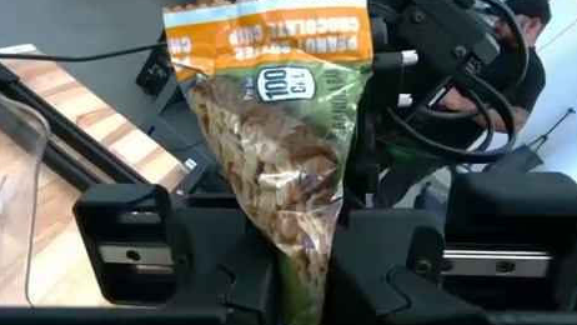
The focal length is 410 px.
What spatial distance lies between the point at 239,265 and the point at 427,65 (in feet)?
0.541

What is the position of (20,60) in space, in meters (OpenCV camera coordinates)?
(-0.408, -0.155, 0.582)

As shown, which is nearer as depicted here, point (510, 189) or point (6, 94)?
point (510, 189)

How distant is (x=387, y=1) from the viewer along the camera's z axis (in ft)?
0.667

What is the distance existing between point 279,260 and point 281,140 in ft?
0.077

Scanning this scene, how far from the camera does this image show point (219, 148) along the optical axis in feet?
0.268

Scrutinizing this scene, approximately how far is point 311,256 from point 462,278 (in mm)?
96

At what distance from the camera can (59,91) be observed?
59.2 cm

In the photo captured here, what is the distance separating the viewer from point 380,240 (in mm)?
129

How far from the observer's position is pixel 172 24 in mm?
81

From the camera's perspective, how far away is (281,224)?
7.9 cm

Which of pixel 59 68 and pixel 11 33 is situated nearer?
pixel 59 68

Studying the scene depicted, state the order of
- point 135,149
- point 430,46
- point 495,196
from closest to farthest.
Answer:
point 495,196, point 430,46, point 135,149

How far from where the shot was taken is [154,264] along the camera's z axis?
0.164 m

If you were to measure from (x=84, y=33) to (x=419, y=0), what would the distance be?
2.954 metres

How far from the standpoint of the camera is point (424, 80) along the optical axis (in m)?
0.207

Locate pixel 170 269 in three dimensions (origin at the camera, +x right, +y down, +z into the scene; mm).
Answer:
(-50, 45, 165)
